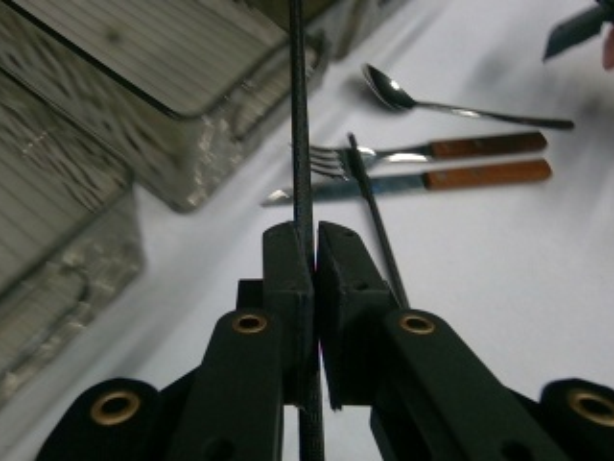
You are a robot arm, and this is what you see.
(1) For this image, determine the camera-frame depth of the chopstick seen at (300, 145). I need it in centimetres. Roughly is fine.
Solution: In this image, the depth of the chopstick seen at (300, 145) is roughly 12 cm.
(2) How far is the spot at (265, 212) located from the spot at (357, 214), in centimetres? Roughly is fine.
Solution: From the spot at (265, 212) to the spot at (357, 214) it is 6 cm.
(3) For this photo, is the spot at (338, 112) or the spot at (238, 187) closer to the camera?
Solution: Looking at the spot at (338, 112) and the spot at (238, 187), what sits nearer the lens is the spot at (238, 187).
